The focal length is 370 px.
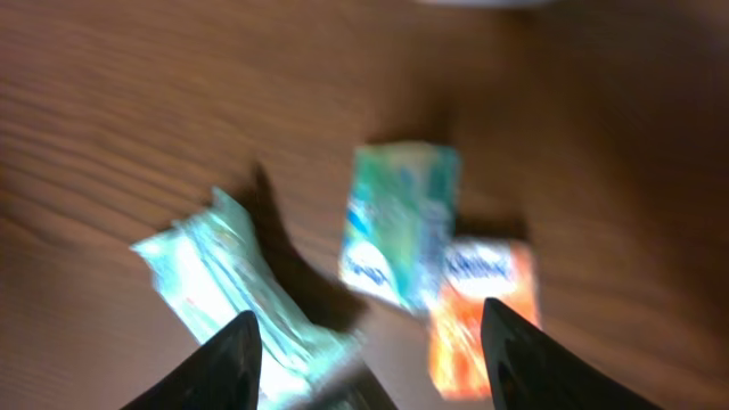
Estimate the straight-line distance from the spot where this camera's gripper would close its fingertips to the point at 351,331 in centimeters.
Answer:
12.9

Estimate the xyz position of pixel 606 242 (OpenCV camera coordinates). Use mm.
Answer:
(139, 22, 207)

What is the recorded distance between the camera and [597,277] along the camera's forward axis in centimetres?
20.7

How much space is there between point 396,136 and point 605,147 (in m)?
0.118

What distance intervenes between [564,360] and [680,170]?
0.207 meters

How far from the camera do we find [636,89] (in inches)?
8.19

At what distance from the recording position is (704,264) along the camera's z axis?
0.666 feet

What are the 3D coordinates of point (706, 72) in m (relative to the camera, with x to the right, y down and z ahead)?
(0.193, -0.073, 0.205)

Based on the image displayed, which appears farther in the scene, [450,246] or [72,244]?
[72,244]

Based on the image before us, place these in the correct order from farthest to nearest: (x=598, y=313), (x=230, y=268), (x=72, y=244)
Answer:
(x=72, y=244) > (x=598, y=313) > (x=230, y=268)

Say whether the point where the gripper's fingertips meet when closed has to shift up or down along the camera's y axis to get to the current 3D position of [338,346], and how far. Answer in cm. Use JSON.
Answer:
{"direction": "down", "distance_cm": 3.8}

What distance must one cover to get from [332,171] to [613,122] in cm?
16.3

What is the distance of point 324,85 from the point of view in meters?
0.221

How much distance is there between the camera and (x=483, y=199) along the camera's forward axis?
0.698 feet

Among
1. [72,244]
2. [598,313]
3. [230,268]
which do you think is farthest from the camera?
[72,244]

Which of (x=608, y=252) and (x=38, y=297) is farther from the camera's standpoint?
(x=38, y=297)

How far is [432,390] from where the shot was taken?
21.3 cm

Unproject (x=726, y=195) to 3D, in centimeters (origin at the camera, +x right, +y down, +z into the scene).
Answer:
(20.2, -0.4, 20.3)

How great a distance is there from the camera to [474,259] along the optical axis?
18.5cm

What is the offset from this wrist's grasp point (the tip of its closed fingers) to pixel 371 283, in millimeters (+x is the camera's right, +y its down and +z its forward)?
(5, 3, 81)

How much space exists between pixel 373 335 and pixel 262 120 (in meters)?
0.144

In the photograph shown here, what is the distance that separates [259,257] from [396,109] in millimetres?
115

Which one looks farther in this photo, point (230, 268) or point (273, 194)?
point (273, 194)

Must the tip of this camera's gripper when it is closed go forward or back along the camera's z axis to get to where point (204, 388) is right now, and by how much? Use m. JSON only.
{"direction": "back", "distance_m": 0.031}

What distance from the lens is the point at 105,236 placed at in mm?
229

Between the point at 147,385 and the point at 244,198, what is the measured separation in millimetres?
130

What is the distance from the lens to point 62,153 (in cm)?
23.3
